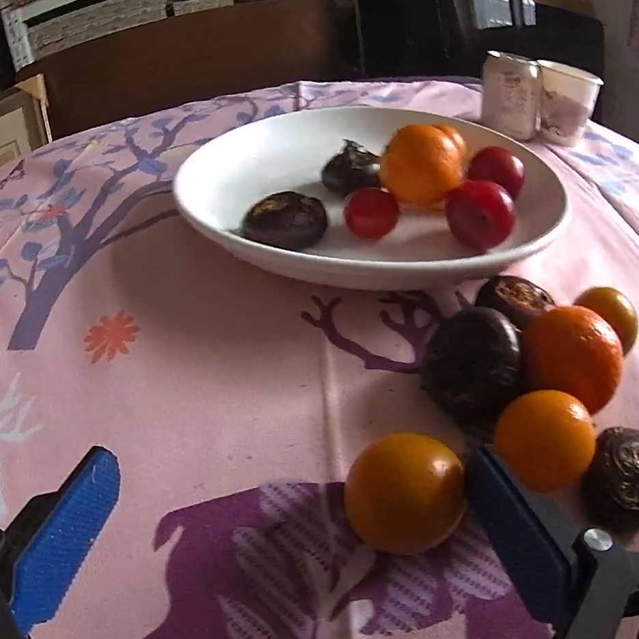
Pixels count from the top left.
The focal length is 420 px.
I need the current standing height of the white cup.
about 8.5 centimetres

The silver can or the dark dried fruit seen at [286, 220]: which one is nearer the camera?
the dark dried fruit

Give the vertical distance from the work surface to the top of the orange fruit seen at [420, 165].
about 6.6 centimetres

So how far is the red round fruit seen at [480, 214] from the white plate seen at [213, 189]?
about 17.0 centimetres

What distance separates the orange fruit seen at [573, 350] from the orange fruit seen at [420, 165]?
about 11.8 centimetres

